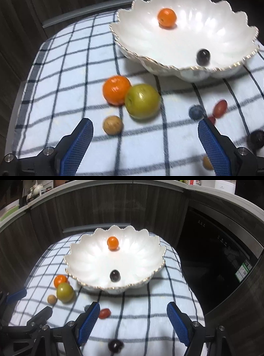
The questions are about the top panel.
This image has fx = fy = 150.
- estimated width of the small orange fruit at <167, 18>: 0.045 m
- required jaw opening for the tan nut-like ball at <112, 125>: 0.028 m
